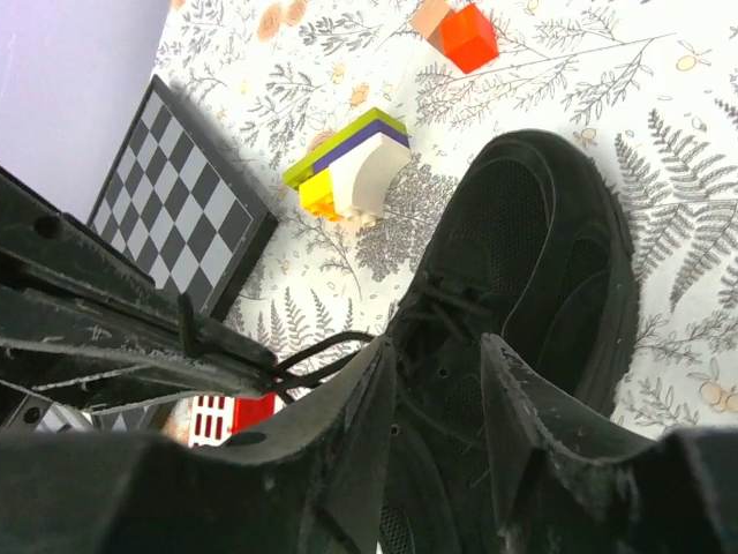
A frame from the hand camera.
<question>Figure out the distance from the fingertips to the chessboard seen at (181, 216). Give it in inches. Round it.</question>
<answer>I'd put it at 16 in.</answer>
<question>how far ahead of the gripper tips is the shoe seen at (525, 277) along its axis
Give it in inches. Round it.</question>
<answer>That'd be 2 in.</answer>
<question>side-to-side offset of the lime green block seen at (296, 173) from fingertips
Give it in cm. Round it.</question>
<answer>About 10 cm left.</answer>
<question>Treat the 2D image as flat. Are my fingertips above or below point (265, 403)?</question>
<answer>The fingertips appear above point (265, 403) in the 2D image.</answer>
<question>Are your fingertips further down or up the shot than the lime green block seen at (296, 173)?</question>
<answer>The fingertips are further down in the shot.</answer>
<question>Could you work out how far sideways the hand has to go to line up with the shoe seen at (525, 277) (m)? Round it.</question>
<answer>For the shoe seen at (525, 277): 0.04 m right.</answer>
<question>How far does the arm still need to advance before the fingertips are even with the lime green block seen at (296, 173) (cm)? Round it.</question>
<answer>Close to 21 cm.</answer>
